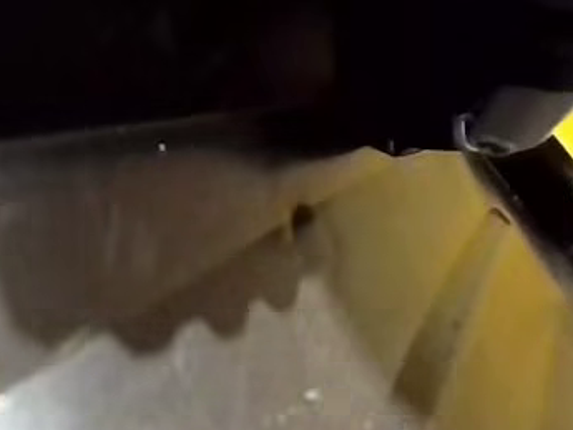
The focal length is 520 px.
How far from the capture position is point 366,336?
0.08m

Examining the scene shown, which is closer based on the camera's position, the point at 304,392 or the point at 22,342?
the point at 22,342

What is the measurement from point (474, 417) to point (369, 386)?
0.078 ft

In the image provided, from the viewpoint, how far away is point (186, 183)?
8.0 centimetres

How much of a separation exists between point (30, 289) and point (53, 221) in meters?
0.01

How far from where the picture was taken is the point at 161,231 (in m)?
0.07

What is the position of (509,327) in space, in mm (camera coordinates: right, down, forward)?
(41, 21, 108)

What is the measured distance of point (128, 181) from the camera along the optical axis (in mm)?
71

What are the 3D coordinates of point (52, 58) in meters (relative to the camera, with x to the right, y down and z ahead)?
(-0.023, -0.015, 0.047)

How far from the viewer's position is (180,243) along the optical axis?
64 mm

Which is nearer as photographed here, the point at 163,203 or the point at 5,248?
the point at 5,248

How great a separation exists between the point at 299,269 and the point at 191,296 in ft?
0.06

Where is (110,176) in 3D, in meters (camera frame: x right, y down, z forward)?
(-0.024, -0.005, 0.069)

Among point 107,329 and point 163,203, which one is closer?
point 107,329

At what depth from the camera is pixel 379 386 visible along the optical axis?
7.6 cm

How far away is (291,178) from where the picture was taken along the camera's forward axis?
0.09 metres

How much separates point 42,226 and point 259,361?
0.03m

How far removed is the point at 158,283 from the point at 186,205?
2.3cm

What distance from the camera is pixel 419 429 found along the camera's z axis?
0.259 ft

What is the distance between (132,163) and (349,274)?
36mm

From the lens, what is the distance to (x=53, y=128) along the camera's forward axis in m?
0.06
